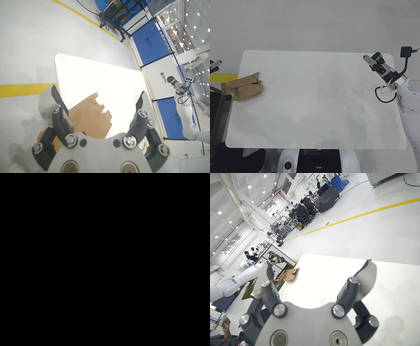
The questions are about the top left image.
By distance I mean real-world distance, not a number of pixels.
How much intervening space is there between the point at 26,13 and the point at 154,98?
394.9 centimetres

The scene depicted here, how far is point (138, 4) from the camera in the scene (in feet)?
5.713

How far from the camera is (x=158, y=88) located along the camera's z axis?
2.900 meters

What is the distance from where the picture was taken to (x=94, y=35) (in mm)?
1612

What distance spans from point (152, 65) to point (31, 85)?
142.11 inches

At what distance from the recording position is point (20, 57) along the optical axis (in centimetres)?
66.6

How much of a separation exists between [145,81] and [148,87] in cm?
30.3

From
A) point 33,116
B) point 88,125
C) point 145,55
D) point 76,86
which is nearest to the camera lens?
point 88,125

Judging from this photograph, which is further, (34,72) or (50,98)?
(34,72)

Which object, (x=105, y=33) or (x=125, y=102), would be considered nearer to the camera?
(x=125, y=102)

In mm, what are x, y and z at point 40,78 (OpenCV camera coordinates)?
(-580, -89, 738)

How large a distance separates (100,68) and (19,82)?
2.334 ft

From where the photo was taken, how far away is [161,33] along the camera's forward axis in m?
2.726

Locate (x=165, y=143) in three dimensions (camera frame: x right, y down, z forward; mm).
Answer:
(2543, 2159, 2810)

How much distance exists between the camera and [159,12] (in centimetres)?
234.8

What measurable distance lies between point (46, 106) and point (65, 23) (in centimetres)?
156.5

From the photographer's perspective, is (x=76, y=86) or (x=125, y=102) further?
(x=125, y=102)

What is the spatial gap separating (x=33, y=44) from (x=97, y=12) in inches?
83.95

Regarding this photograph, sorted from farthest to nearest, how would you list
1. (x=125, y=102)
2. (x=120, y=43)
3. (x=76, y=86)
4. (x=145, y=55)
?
(x=145, y=55) → (x=120, y=43) → (x=125, y=102) → (x=76, y=86)

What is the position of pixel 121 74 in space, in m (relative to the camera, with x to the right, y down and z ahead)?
(0.154, -0.093, 0.568)

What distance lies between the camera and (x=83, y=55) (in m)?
1.238

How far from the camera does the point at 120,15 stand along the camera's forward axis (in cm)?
234.0

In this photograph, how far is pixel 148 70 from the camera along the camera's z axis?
3.095 meters
